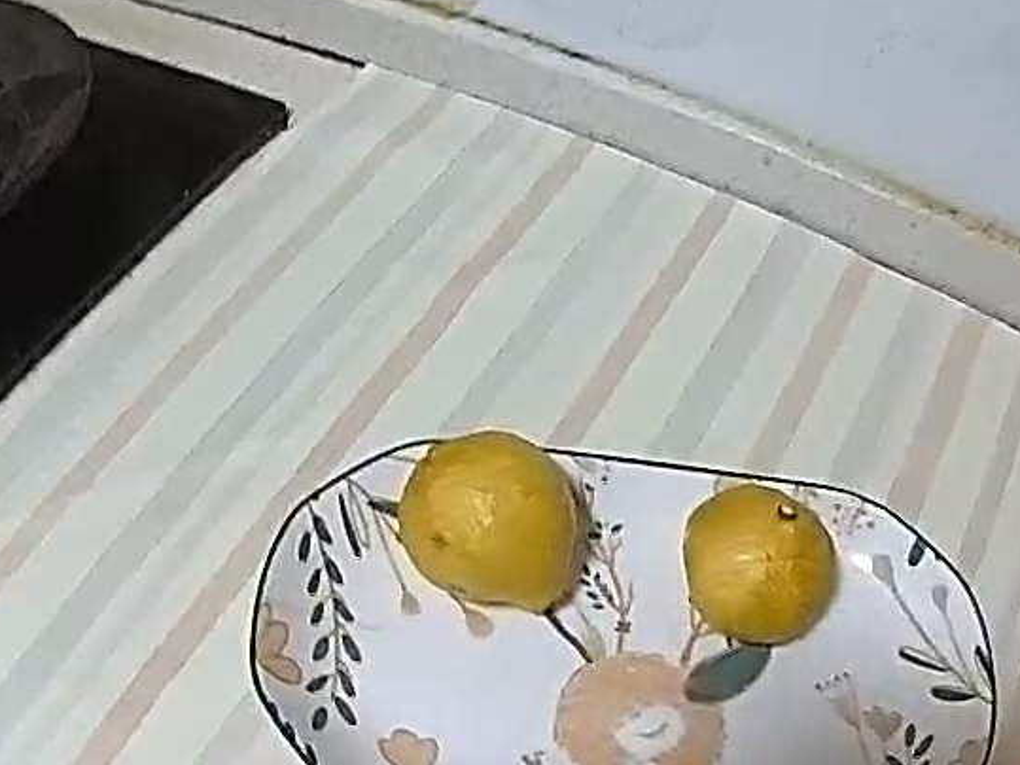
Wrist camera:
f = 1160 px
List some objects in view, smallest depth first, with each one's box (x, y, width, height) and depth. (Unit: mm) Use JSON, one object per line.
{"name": "yellow lemon", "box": [397, 432, 188, 180], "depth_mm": 399}
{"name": "yellow lemon", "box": [681, 485, 157, 163], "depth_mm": 404}

